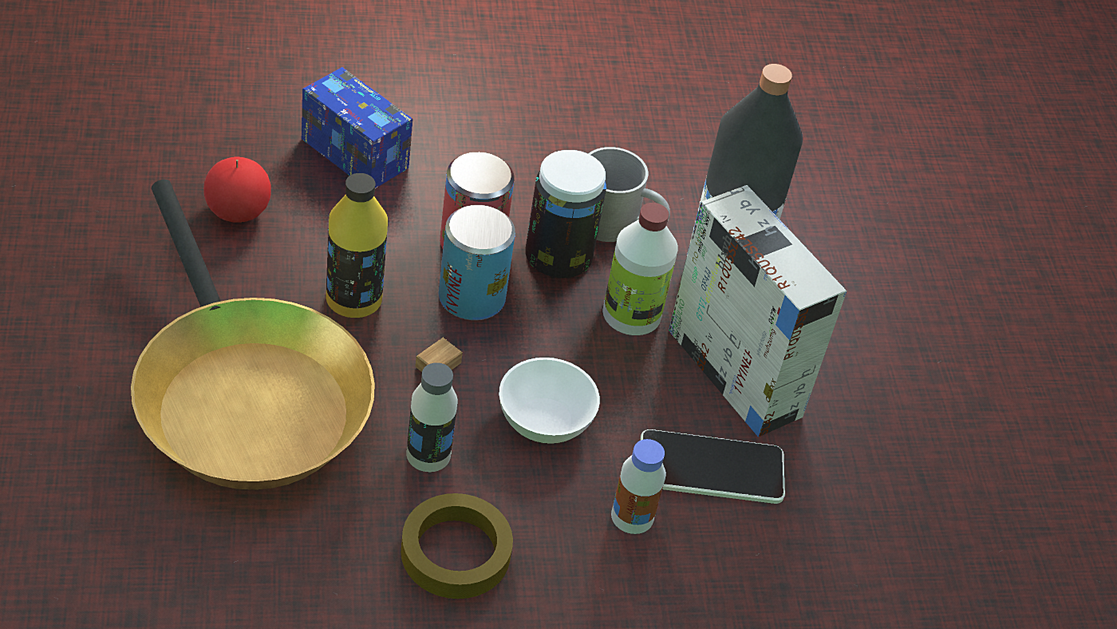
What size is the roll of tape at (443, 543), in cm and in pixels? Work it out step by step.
Actual size: about 10.5 cm
Opposite edges: (402, 537), (511, 555)
Size in the image = sqrt((511 - 402)^2 + (555 - 537)^2) = 110 px
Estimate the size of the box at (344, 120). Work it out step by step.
Actual size: about 15.1 cm
Opposite edges: (302, 89), (408, 167)
Size in the image = sqrt((408 - 302)^2 + (167 - 89)^2) = 132 px
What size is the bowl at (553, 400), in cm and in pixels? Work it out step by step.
Actual size: about 10.2 cm
Opposite edges: (500, 400), (599, 400)
Size in the image = 599 - 500 = 99 px
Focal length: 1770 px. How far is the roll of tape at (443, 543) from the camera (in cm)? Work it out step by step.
Depth = focal length * actual size / size in the image = 1770 * 10.5 / 110 = 169.0 cm
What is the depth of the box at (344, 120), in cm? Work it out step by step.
Depth = focal length * actual size / size in the image = 1770 * 15.1 / 132 = 202.5 cm
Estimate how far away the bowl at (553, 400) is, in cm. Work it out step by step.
Depth = focal length * actual size / size in the image = 1770 * 10.2 / 99 = 182.4 cm
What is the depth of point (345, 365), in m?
1.832
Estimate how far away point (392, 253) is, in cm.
198.1
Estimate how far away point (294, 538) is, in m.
1.706
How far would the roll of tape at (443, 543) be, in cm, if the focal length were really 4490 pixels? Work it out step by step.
Depth = focal length * actual size / size in the image = 4490 * 10.5 / 110 = 428.6 cm
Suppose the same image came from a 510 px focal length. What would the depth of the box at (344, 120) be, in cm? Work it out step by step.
Depth = focal length * actual size / size in the image = 510 * 15.1 / 132 = 58.3 cm
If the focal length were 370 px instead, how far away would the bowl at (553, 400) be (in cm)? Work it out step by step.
Depth = focal length * actual size / size in the image = 370 * 10.2 / 99 = 38.1 cm
